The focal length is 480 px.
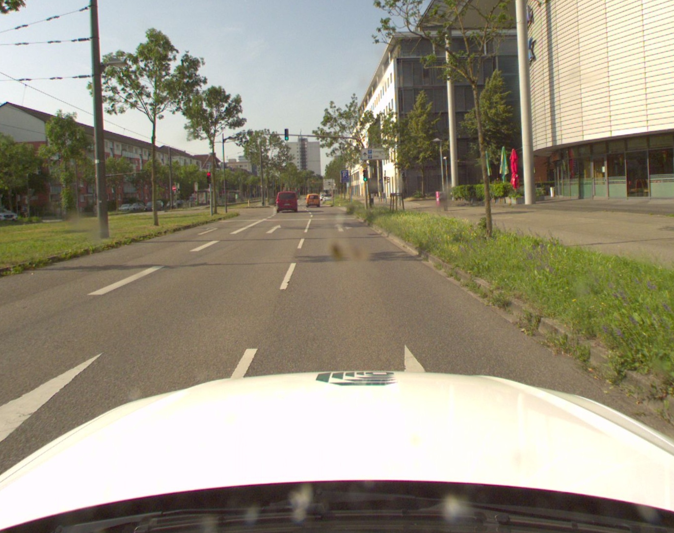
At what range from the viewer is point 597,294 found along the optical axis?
566 centimetres

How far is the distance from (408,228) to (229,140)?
25.8 m

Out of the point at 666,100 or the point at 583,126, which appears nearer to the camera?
the point at 666,100

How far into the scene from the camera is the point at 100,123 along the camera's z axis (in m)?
16.2

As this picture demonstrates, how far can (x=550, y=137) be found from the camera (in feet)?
93.3

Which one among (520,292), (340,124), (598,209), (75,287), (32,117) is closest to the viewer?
(520,292)

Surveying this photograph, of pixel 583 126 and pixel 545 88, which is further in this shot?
pixel 545 88

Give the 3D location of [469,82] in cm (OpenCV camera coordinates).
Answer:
(315, -431, 1075)

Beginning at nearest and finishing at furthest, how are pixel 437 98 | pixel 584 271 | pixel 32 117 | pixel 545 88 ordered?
pixel 584 271 < pixel 545 88 < pixel 437 98 < pixel 32 117

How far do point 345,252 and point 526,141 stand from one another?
20.0 metres

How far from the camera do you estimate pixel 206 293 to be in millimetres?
7844

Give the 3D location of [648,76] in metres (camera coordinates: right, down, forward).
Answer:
(14.86, -8.85, 21.28)

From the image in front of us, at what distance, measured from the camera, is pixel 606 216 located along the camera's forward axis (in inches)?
711

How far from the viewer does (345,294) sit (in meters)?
7.40

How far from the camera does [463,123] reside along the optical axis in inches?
2250

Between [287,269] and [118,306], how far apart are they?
12.1 ft

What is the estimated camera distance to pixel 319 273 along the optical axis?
9523 millimetres

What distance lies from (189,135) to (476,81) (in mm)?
30548

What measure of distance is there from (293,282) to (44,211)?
78.5m

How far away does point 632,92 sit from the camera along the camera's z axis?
72.3ft

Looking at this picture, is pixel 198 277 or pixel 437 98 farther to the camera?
pixel 437 98

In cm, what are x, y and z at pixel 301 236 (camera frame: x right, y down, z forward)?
(-134, -115, 1800)

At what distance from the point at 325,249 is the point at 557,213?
12918 millimetres
